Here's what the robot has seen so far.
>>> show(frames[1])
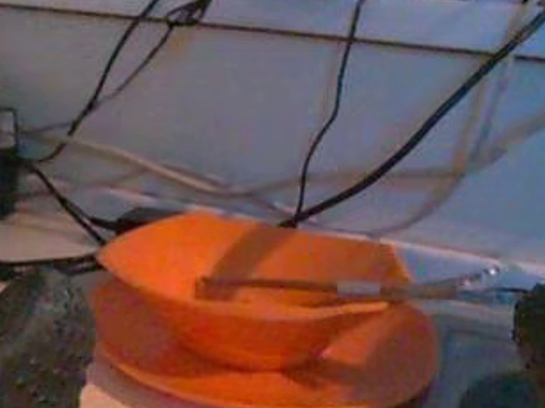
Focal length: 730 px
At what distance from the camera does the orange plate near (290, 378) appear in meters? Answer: Relative to the camera, the orange plate near (290, 378) sits at a depth of 0.42 m.
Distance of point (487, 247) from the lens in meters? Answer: Point (487, 247) appears at a camera distance of 0.59 m.
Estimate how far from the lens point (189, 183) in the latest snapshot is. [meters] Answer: Point (189, 183) in the latest snapshot appears at a camera distance of 0.66 m.
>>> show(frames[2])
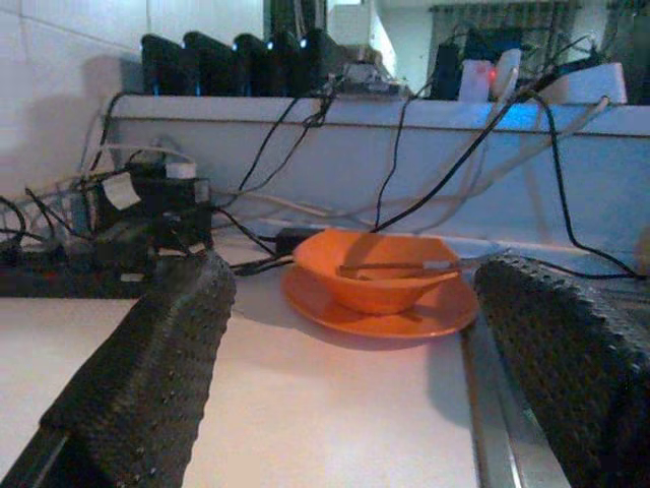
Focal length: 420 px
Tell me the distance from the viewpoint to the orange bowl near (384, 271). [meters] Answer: The z-distance from the camera to the orange bowl near (384, 271) is 0.50 m.
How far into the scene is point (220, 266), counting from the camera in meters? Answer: In camera coordinates, point (220, 266) has a depth of 0.10 m.
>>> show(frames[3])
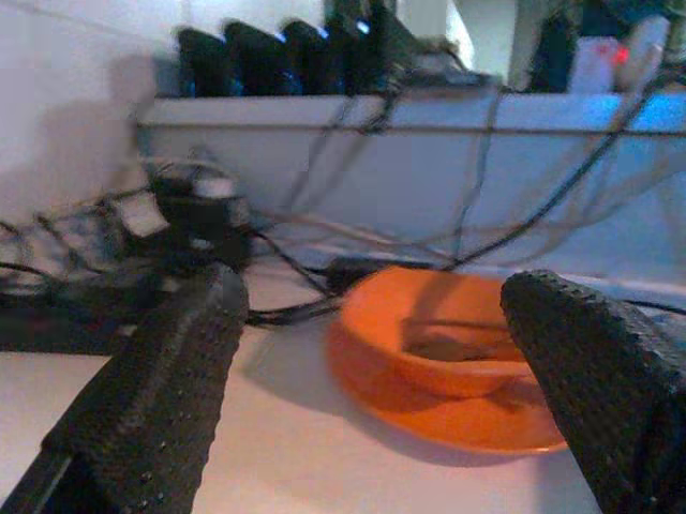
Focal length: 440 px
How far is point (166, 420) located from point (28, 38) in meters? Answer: Point (166, 420) and point (28, 38) are 0.66 m apart.
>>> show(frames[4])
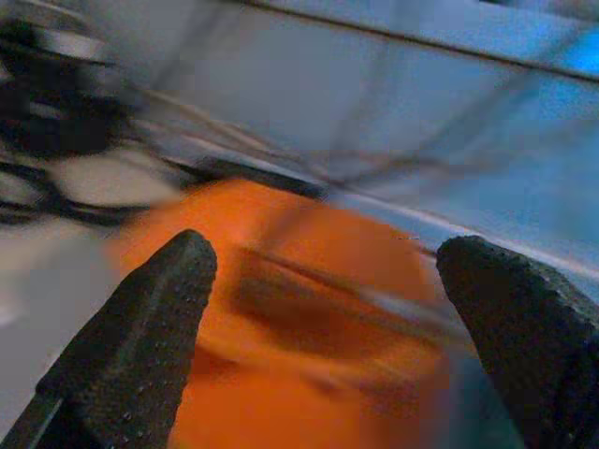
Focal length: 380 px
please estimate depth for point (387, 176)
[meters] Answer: Looking through the camera, point (387, 176) is about 0.41 m away.
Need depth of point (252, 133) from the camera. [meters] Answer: Point (252, 133) has a depth from the camera of 0.45 m.
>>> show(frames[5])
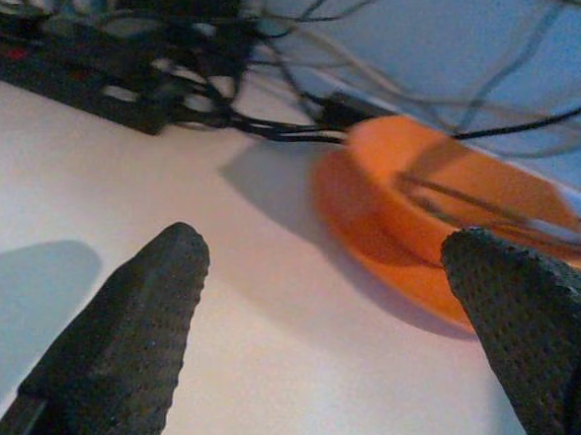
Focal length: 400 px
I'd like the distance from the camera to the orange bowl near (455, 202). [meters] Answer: Looking through the camera, the orange bowl near (455, 202) is about 0.34 m away.
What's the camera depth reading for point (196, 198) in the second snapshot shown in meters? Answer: The distance from the camera to point (196, 198) in the second snapshot shown is 0.66 m.
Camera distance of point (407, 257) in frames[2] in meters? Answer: The depth of point (407, 257) in frames[2] is 0.52 m.
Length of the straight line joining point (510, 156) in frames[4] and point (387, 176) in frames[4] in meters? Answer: Measured in 3D, the distance from point (510, 156) in frames[4] to point (387, 176) in frames[4] is 0.12 m.
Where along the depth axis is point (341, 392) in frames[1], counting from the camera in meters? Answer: The camera is separated from point (341, 392) in frames[1] by 0.40 m.
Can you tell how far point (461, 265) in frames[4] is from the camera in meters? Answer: From where the picture was taken, point (461, 265) in frames[4] is about 0.09 m away.
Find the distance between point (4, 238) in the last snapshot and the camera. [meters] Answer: The range from the camera to point (4, 238) in the last snapshot is 0.22 m.
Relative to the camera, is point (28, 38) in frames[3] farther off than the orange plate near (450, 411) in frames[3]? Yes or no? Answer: Yes
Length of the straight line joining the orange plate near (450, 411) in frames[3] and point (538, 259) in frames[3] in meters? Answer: The distance separating the orange plate near (450, 411) in frames[3] and point (538, 259) in frames[3] is roughly 0.27 m.
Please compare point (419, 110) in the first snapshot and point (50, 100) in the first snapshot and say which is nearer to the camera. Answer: Of point (419, 110) in the first snapshot and point (50, 100) in the first snapshot, nearest the camera position is point (419, 110) in the first snapshot.
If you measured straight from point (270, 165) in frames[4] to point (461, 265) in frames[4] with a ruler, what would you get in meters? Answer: From point (270, 165) in frames[4] to point (461, 265) in frames[4] it is 0.35 m.
